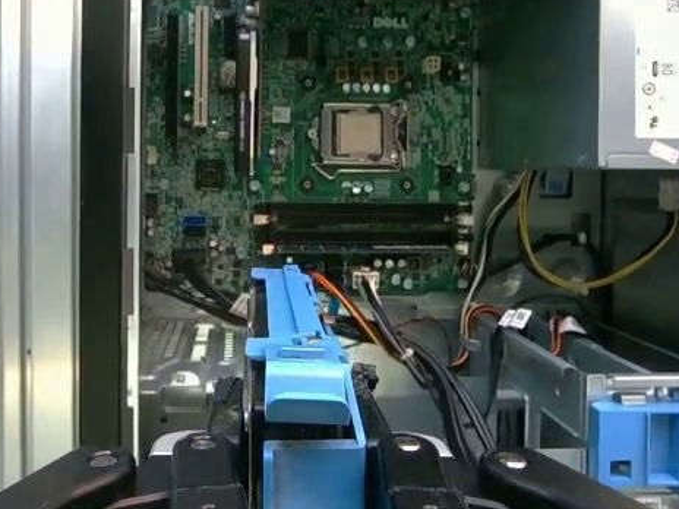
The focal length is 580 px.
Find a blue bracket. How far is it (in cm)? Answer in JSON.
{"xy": [666, 443], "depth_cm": 28.8}
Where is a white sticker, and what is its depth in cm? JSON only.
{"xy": [676, 24], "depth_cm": 29.4}
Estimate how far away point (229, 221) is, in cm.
42.5
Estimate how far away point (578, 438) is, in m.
0.295
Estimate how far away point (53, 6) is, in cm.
43.9
